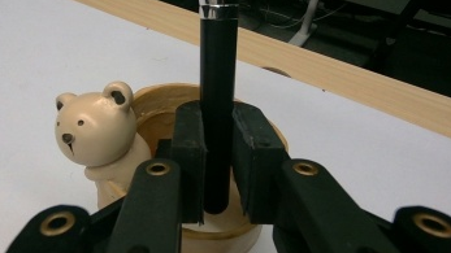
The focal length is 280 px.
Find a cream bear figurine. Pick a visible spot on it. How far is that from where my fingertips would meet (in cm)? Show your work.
Where the fingertips would meet: at (214, 125), depth ≈ 11.2 cm
Cream bear figurine: at (99, 140), depth ≈ 8.8 cm
Forward = object depth - fingertip depth = 8.8 - 11.2 = -2.4 cm
Right of the fingertips ≈ -3.8 cm
Down from the fingertips ≈ 0.4 cm
Total distance = √(forward² + right² + down²) = √((-2.4)² + (-3.8)² + 0.4²) = 4.5 cm
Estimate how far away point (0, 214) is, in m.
0.167
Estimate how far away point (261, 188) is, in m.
0.073
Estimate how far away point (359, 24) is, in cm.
167.0
